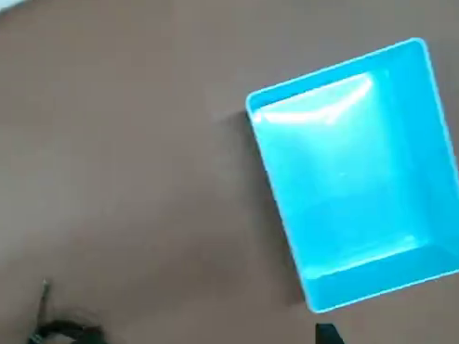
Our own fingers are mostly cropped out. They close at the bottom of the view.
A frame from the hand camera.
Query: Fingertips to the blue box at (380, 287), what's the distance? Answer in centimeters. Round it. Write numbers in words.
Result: forty-four centimetres
